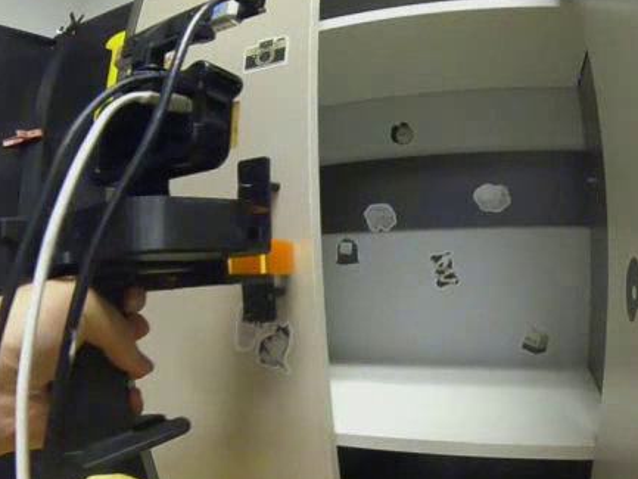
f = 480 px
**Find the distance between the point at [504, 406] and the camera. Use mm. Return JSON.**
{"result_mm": 401}

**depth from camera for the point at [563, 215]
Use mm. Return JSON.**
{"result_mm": 514}

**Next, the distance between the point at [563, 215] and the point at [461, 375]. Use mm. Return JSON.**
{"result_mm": 253}

